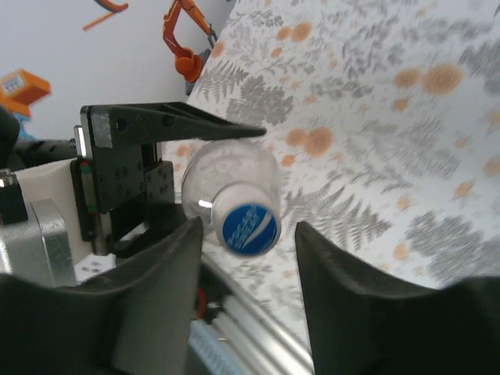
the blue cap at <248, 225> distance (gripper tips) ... 1.6 cm
